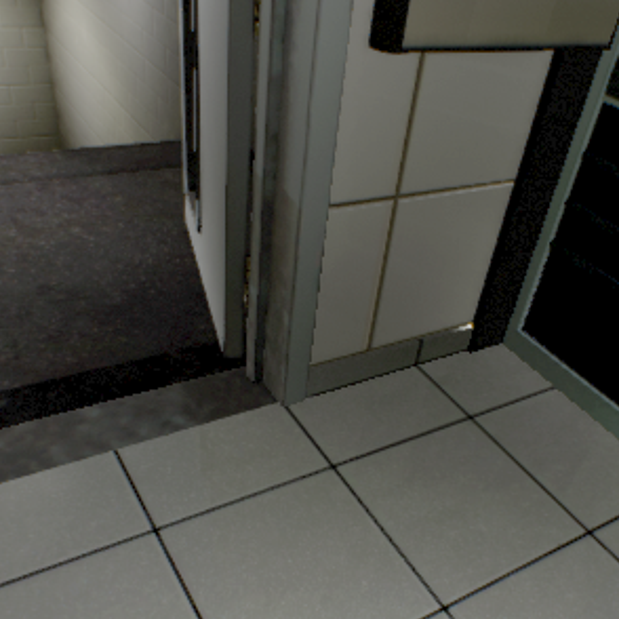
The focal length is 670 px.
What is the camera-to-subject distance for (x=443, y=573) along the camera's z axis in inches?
60.4

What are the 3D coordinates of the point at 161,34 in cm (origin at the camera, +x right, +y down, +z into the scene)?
(-88, -161, 445)

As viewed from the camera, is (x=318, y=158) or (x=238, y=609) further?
(x=318, y=158)

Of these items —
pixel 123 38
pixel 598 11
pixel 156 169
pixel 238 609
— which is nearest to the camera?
pixel 238 609

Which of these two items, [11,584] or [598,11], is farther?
[598,11]

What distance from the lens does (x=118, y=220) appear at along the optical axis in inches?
113

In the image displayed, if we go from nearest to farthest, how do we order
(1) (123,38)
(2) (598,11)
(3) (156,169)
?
(2) (598,11)
(3) (156,169)
(1) (123,38)

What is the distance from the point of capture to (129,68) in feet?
16.8

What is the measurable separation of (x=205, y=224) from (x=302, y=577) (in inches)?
49.6

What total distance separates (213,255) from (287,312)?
0.46 m

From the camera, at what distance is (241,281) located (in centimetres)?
202

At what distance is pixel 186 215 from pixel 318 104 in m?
1.43

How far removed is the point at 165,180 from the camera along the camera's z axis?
326 centimetres

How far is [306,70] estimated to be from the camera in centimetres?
153

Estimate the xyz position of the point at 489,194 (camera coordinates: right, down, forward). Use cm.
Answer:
(53, -32, 201)

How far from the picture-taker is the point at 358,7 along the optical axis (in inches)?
59.6

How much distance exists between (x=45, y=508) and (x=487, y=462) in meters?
1.18

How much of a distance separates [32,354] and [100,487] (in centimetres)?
60

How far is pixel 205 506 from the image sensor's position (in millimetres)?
1652

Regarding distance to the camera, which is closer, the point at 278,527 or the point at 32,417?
the point at 278,527

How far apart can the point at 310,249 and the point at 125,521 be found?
0.81 meters

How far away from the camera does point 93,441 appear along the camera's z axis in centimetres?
181

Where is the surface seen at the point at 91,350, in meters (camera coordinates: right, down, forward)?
(-0.67, 0.14, 2.14)
